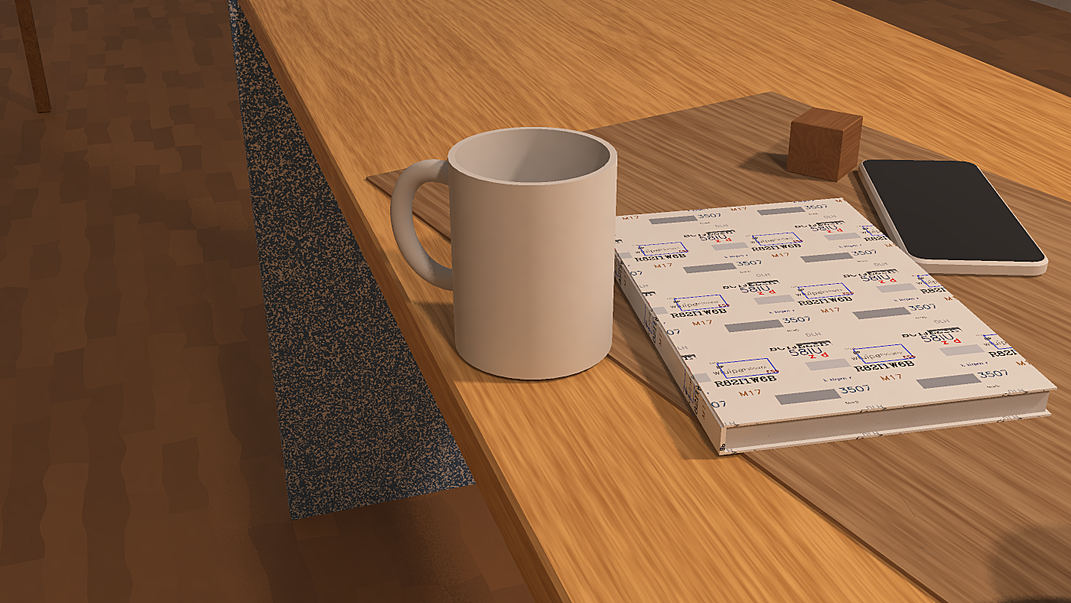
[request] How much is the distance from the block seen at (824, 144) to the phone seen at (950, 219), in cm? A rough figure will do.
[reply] 10
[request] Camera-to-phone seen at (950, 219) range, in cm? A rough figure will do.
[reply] 64
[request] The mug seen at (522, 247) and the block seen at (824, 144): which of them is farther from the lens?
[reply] block
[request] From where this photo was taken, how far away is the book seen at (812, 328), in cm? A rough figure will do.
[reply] 52
